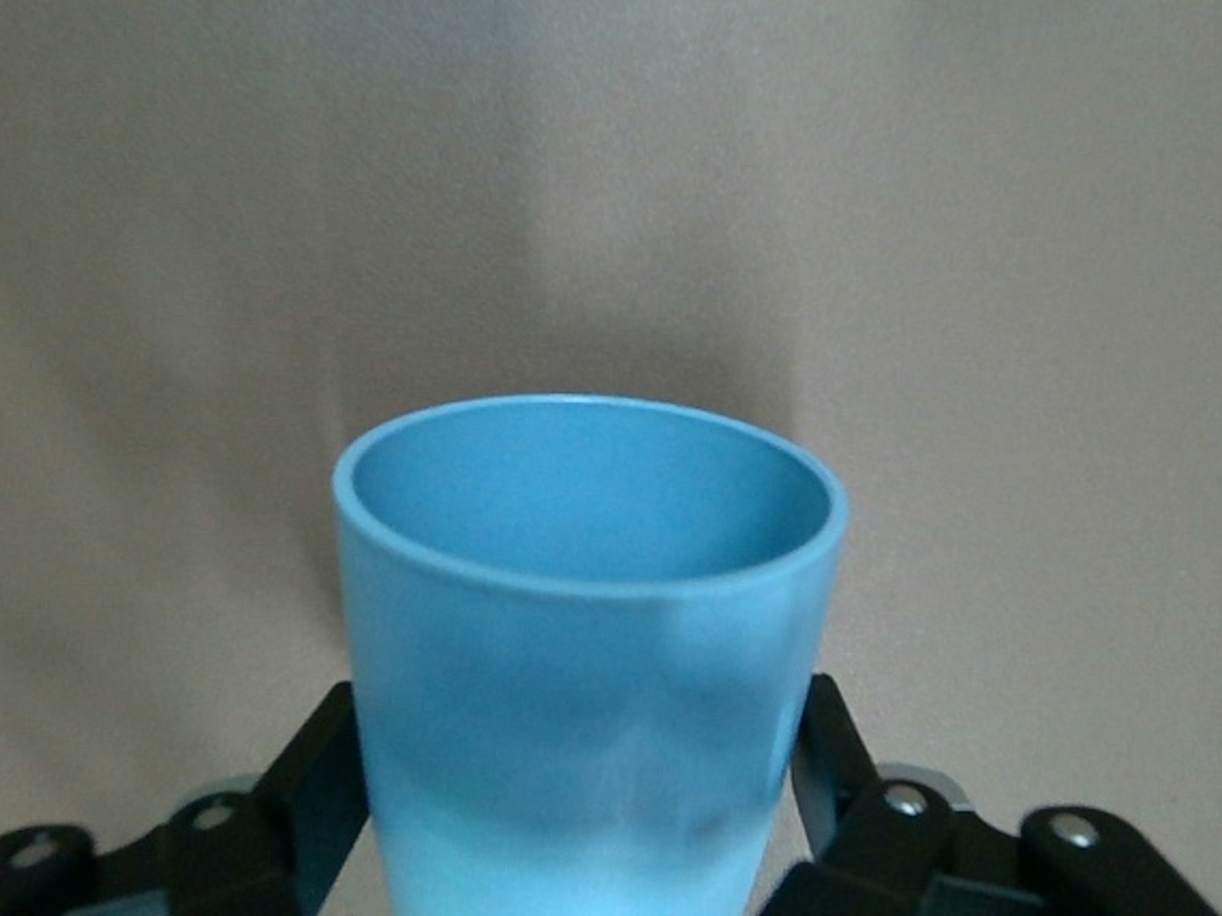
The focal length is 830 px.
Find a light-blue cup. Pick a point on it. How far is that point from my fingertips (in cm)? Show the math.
Where the fingertips would meet: pixel (586, 707), depth ≈ 16.4 cm
Light-blue cup: pixel (538, 703), depth ≈ 10.4 cm
Forward = object depth − fingertip depth = 10.4 − 16.4 = -6.0 cm
Right of the fingertips ≈ -0.2 cm
Down from the fingertips ≈ -2.2 cm
Distance = √(forward² + right² + down²) = √((-6.0)² + (-0.2)² + (-2.2)²) = 6.4 cm
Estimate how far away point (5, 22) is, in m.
0.15
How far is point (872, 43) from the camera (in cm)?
17.1
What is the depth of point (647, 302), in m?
0.17
